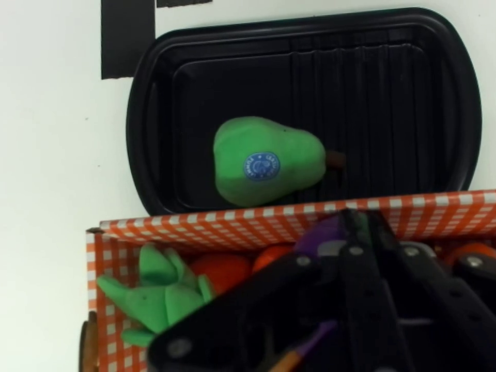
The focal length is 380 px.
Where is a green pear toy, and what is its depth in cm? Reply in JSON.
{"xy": [267, 157], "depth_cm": 24.1}
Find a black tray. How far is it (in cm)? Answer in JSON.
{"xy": [379, 129], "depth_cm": 29.1}
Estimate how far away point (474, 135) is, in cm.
25.8
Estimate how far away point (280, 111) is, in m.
0.304
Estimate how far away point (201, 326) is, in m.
0.092
